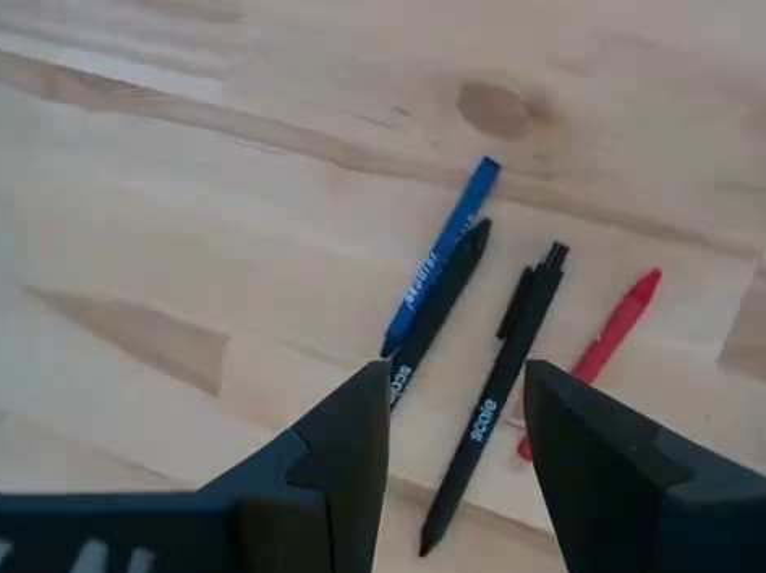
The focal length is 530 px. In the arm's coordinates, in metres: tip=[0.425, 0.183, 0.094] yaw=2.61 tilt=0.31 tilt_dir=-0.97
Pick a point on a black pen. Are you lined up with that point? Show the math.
Black pen: at (538, 282)
Where the gripper would land: (511, 287)
Gap right in the image ≈ 0.010 m
Gap up in the image ≈ 0.002 m
Image right, in the arm's axes = (cos(yaw), sin(yaw)) = (cos(2.61), sin(2.61)) = (-0.862, 0.507)
Image up, in the arm's axes = (-sin(yaw), cos(yaw)) = (-0.507, -0.862)
Move = gap right * image right + gap up * image up = 0.010 * (-0.862, 0.507) + 0.002 * (-0.507, -0.862) = (-0.010, 0.003) m
Target = tip + move = (0.425, 0.183) + (-0.010, 0.003) = (0.415, 0.186) m
Length of the move = sqrt((-0.010)^2 + 0.003^2) = 0.010 m
Lined up (within 0.02 m)? 0.010 < 0.02, so yes
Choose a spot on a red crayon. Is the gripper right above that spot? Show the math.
Red crayon: at (635, 301)
Where the gripper would land: (511, 287)
Gap right in the image ≈ 0.045 m
Gap up in the image ≈ -0.003 m
Image right, in the arm's axes = (cos(yaw), sin(yaw)) = (cos(2.61), sin(2.61)) = (-0.862, 0.507)
Image up, in the arm's axes = (-sin(yaw), cos(yaw)) = (-0.507, -0.862)
Move = gap right * image right + gap up * image up = 0.045 * (-0.862, 0.507) + (-0.003) * (-0.507, -0.862) = (-0.037, 0.025) m
Target = tip + move = (0.425, 0.183) + (-0.037, 0.025) = (0.388, 0.208) m
Length of the move = sqrt((-0.037)^2 + 0.025^2) = 0.045 m
Lined up (within 0.02 m)? 0.045 >= 0.02, so no
